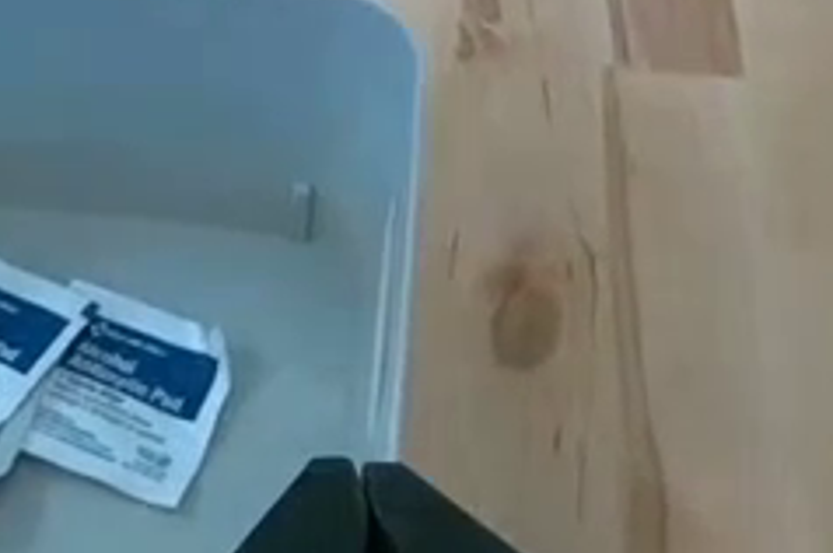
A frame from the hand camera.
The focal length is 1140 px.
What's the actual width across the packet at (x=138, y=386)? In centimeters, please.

roughly 4.2cm

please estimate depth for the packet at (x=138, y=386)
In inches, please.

roughly 11.0in

